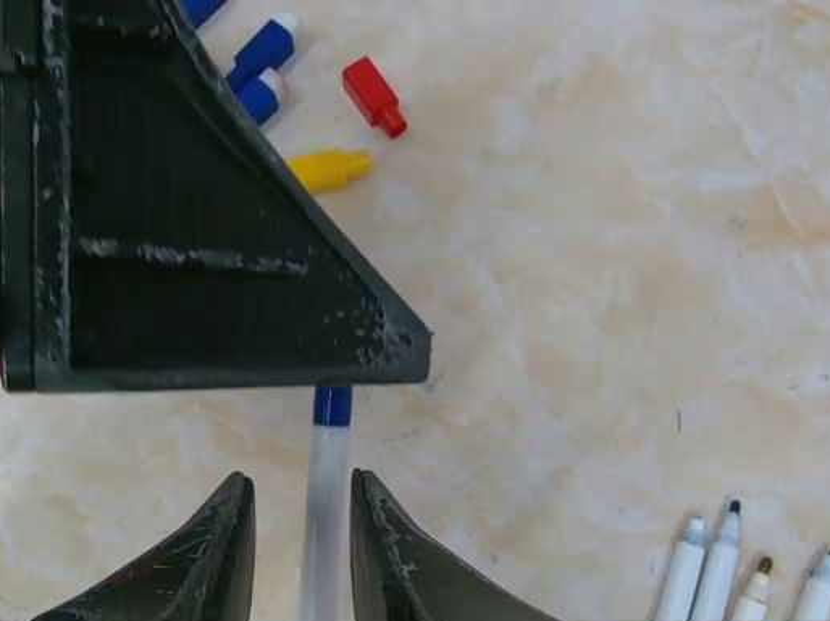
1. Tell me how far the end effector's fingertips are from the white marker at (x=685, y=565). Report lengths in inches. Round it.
approx. 6 inches
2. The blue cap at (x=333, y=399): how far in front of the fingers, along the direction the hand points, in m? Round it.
approx. 0.02 meters
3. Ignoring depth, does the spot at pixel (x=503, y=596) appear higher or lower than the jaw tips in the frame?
lower
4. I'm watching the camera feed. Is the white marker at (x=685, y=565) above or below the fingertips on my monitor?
below
